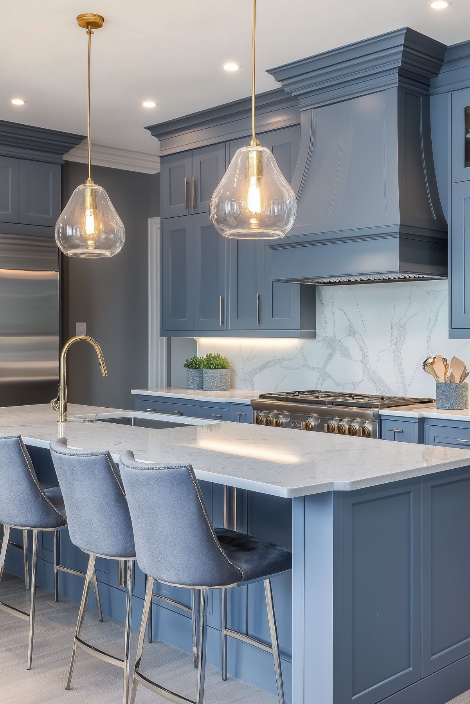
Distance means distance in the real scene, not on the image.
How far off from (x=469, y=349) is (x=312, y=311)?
3.66ft

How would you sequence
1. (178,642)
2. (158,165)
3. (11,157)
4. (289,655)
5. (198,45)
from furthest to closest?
(158,165), (11,157), (198,45), (178,642), (289,655)

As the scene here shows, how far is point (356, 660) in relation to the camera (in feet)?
6.81

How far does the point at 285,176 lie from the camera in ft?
15.1

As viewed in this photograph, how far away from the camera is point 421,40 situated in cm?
367

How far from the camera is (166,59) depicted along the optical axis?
13.0 feet

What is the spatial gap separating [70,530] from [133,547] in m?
0.28

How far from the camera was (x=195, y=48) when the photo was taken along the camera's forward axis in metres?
3.79

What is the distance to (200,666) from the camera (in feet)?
6.78

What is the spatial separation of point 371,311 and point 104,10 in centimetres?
233

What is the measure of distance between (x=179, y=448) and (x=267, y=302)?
7.86ft

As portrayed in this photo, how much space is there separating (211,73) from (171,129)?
115 cm

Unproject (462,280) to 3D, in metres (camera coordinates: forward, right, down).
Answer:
(3.76, 1.19, -0.38)

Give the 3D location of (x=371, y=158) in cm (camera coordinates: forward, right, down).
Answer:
(391, 74, -106)

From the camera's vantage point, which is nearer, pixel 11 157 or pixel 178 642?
pixel 178 642

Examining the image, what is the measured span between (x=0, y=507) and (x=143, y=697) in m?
0.90

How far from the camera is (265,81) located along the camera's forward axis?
436 cm

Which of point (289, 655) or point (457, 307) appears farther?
point (457, 307)

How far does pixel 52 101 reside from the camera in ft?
15.3

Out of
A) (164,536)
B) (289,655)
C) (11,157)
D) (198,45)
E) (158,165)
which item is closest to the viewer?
(164,536)

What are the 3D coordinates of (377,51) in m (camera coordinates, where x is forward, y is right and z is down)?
(3.76, 0.75, -1.58)

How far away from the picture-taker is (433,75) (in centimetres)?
393

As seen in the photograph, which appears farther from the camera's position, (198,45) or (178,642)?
(198,45)
